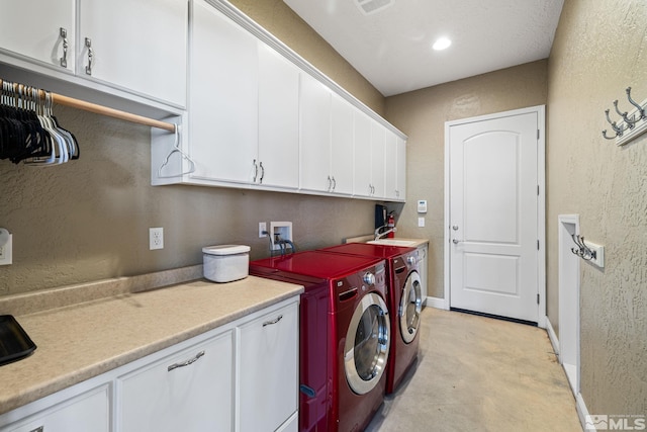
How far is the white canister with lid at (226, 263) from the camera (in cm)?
148.1
